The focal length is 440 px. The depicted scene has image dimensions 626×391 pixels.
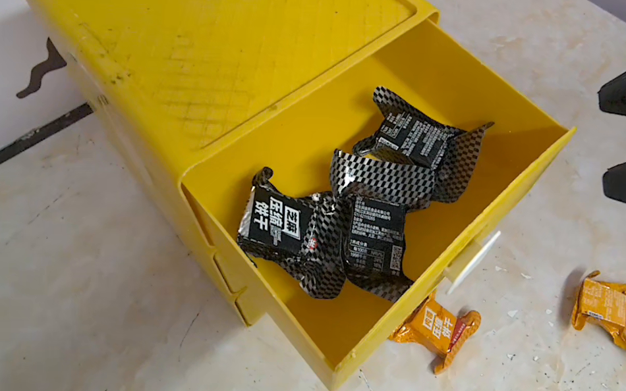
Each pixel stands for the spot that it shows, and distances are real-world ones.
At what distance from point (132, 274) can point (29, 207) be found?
0.132 meters

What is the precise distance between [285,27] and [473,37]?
42.6cm

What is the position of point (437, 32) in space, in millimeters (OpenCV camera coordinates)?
(82, -99, 284)

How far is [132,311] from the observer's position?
41.1cm

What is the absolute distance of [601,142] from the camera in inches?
20.00

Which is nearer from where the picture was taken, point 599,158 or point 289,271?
point 289,271

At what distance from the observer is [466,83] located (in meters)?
0.285

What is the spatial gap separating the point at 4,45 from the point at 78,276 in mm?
242

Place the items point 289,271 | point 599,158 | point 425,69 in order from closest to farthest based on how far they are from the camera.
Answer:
point 289,271
point 425,69
point 599,158

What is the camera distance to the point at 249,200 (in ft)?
0.862

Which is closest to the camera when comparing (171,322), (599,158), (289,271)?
(289,271)

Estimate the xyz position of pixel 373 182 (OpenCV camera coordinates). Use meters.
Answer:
(0.040, -0.007, 0.280)

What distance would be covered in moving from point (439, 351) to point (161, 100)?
0.287m

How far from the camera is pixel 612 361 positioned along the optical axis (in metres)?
0.375

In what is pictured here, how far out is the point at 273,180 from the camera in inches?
11.22

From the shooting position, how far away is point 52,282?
0.427 meters

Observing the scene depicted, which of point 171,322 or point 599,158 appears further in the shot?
point 599,158

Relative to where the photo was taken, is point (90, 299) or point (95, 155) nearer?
point (90, 299)

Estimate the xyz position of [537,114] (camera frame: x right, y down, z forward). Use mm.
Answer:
(134, -45, 253)

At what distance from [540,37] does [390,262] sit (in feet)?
1.694

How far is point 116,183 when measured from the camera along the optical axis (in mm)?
483

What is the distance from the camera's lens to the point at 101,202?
471 millimetres

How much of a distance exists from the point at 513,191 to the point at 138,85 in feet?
0.674
